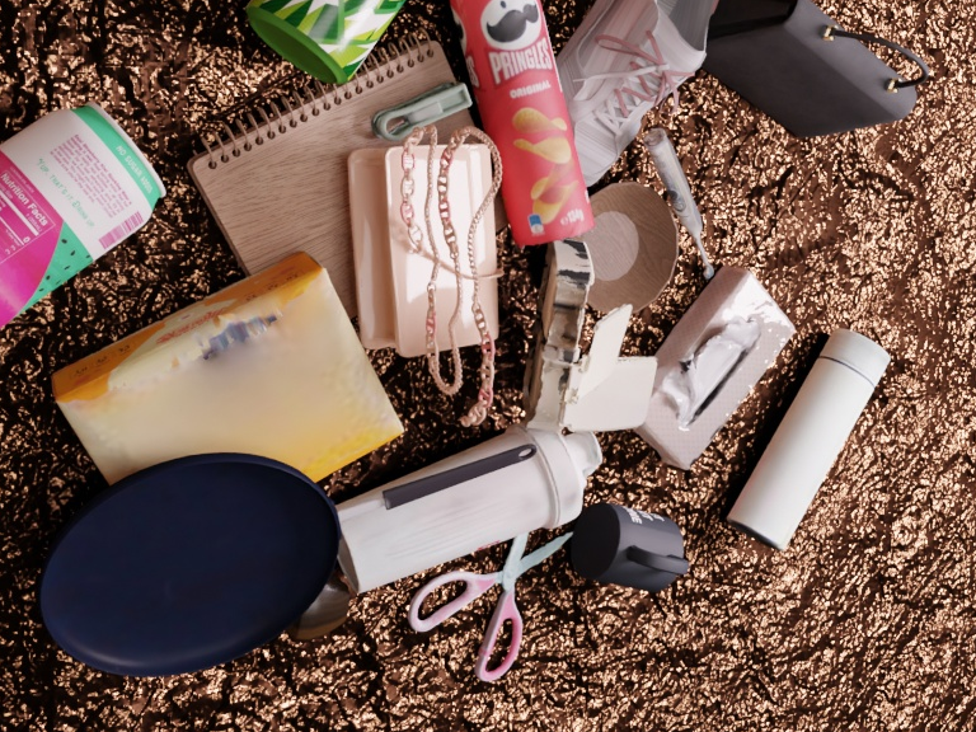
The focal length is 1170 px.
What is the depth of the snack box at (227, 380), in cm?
82.5
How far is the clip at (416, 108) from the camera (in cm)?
87.2
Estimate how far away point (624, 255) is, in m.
1.01
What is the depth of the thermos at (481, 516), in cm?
96.2
